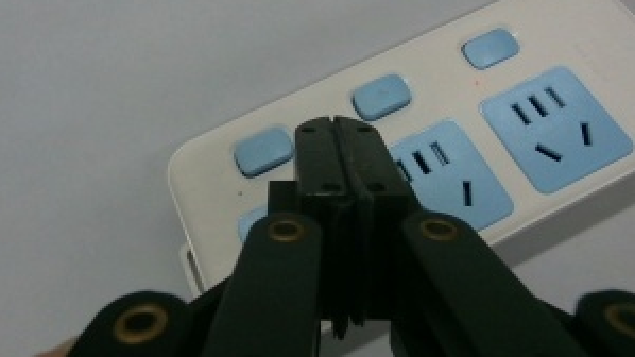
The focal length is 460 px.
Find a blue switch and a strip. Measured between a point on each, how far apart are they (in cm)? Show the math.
Blue switch: pixel (264, 151), depth ≈ 14.6 cm
Strip: pixel (576, 47), depth ≈ 15.6 cm
Offset in the image plane ≈ 11.1 cm
Depth offset = 15.6 − 14.6 = 1.0 cm
Distance = √(offset in the image plane² + depth offset²) = √(11.1² + 1.0²) = 11.1 cm
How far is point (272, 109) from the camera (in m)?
0.154
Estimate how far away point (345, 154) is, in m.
0.098
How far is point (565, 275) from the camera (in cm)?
15.3
